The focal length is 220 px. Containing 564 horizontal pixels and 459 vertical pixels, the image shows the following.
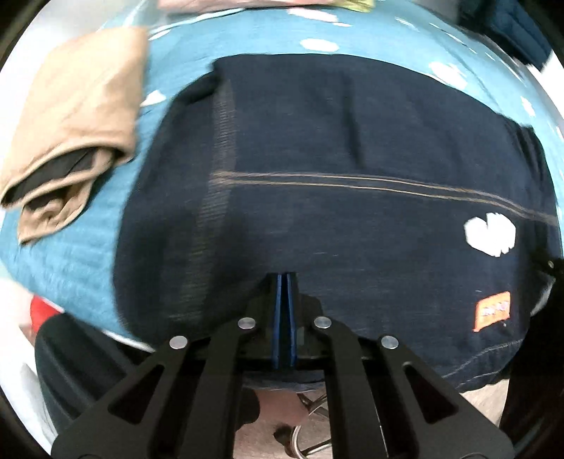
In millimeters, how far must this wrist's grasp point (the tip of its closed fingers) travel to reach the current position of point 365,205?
73

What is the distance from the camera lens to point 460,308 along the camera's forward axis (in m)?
0.104

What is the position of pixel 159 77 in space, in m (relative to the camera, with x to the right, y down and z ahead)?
(-0.175, -0.216, 0.219)

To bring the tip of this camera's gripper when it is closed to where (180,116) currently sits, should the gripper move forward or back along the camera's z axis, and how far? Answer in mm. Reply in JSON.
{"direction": "forward", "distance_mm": 37}

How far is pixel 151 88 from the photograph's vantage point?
0.211 m

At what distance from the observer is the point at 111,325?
12.1 cm

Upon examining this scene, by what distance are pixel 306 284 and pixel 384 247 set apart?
54 millimetres

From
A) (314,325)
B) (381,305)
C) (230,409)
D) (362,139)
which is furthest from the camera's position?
(362,139)

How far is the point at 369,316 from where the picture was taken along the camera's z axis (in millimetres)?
109

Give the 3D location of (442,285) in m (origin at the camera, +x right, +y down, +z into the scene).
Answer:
(0.109, 0.039, 0.114)

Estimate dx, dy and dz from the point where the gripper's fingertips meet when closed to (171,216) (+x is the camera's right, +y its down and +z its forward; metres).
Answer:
(-0.075, -0.043, 0.004)

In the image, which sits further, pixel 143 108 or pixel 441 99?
pixel 143 108

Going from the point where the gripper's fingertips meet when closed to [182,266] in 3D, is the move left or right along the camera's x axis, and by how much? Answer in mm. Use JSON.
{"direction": "left", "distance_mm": 62}

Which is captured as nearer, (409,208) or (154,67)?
(409,208)

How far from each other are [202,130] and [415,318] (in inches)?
8.20

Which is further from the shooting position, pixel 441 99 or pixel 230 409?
pixel 441 99

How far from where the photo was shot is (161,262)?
126 mm

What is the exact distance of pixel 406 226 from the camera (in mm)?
127

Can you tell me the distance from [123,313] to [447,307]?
230 mm

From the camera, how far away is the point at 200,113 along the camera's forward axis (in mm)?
165

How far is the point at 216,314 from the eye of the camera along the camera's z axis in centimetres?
11.1

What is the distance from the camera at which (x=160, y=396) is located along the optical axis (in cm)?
3.9

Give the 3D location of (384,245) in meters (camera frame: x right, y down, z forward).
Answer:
(0.064, 0.011, 0.124)

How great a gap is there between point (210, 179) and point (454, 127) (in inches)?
8.81

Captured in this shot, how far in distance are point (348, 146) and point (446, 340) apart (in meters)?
0.156

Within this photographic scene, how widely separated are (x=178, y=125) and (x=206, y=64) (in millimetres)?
139

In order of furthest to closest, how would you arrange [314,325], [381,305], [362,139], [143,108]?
1. [143,108]
2. [362,139]
3. [381,305]
4. [314,325]
